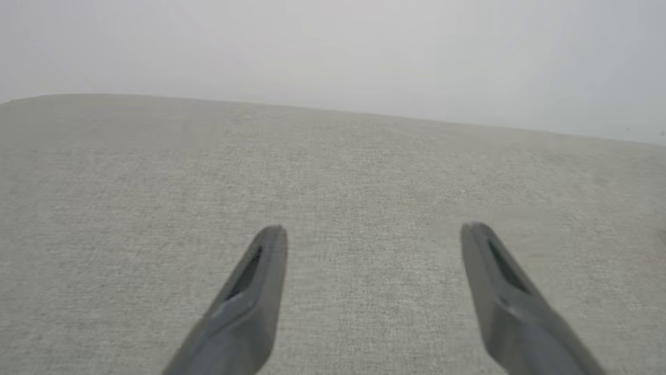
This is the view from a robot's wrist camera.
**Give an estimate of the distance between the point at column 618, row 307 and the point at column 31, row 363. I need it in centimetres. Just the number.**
31.0

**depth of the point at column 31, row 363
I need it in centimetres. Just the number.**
21.3

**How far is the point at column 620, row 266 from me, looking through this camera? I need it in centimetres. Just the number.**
27.9

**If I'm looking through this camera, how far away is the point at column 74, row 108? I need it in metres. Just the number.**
0.448

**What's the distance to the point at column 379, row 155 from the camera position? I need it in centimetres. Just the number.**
38.3

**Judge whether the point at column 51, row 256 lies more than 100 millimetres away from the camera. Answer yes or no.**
yes

